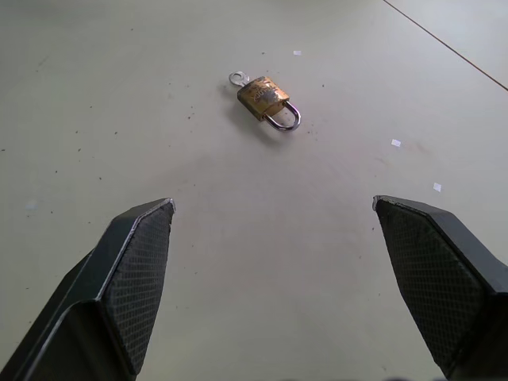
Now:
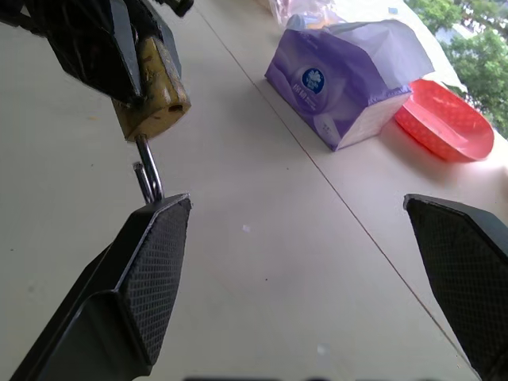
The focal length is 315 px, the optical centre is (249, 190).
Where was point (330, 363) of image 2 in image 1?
[406, 135]
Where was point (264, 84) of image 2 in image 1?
out of view
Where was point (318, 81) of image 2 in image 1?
out of view
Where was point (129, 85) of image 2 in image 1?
moved
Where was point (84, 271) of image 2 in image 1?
on the gripper
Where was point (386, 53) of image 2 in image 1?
out of view
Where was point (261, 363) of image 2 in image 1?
[337, 142]
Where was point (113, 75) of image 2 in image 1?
moved
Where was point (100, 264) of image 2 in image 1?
on the gripper
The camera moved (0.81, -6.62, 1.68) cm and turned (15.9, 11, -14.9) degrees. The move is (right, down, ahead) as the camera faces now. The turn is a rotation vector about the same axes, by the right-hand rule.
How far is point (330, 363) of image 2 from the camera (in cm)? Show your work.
In image 1: (406, 135)
Lens distortion: small
Corrected for the turn = (406, 135) rotated by (-15.9, -11, 14.9) degrees = (334, 255)
Disparity in y = 255 − 363 = -108 px
Pixels from centre = 255 − 190 = 65 px
Depth = (focal length × move down − pixels from centre × move ahead) ÷ disparity = (315 × (-6.62) − 65 × 1.68) ÷ (-108) = (-2085.3 − 109.2) ÷ (-108) = -2194.5 ÷ (-108) = 20.3 cm
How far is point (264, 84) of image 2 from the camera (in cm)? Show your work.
In image 1: out of view, so can't triangulate
Depth ≈ 36.1 cm
